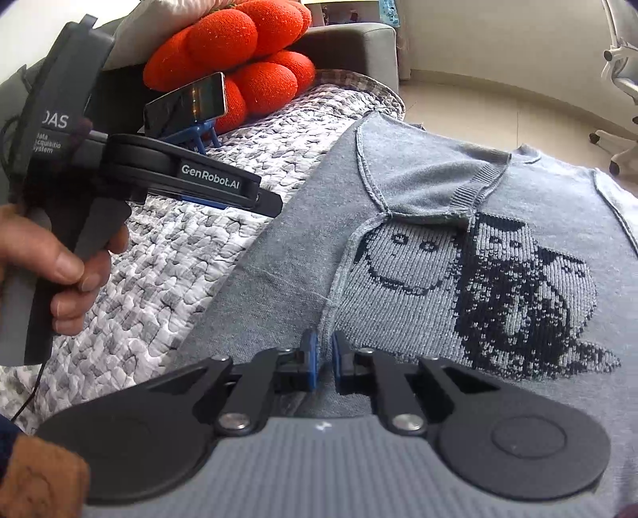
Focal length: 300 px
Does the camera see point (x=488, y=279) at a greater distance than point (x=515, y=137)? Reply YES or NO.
NO
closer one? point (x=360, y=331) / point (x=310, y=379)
Point (x=310, y=379) is closer.
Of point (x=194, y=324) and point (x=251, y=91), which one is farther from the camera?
That's point (x=251, y=91).
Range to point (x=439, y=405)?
Around 6.5 cm.
